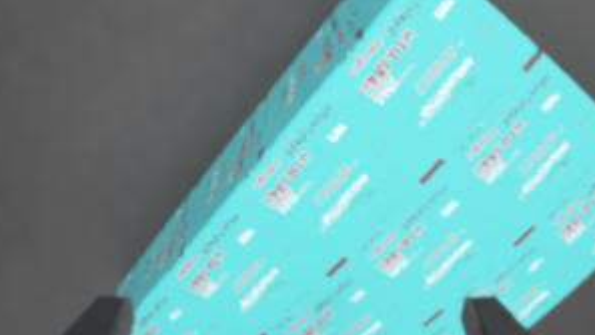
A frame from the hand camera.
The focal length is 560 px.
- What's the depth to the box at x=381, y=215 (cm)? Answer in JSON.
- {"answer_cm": 19.9}
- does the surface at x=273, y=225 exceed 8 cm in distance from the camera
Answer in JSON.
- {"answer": true}
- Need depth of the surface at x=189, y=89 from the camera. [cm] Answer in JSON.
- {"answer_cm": 22.8}
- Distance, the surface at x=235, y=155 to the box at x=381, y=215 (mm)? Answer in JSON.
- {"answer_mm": 62}
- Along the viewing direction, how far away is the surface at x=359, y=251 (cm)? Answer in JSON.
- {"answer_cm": 20.7}
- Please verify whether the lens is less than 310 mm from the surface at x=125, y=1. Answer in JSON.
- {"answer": true}
